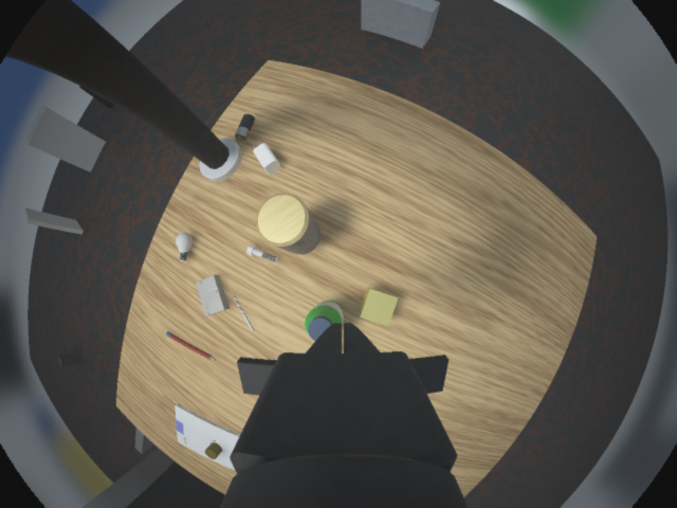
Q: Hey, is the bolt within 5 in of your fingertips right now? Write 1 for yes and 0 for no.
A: 0
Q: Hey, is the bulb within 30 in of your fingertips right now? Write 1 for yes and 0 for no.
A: 1
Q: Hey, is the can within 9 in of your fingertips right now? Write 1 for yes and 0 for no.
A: 1
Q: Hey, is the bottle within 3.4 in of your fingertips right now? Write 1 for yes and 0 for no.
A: 0
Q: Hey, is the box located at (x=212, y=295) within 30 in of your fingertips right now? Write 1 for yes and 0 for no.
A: 1
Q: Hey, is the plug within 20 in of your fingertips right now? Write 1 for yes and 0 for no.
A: 1
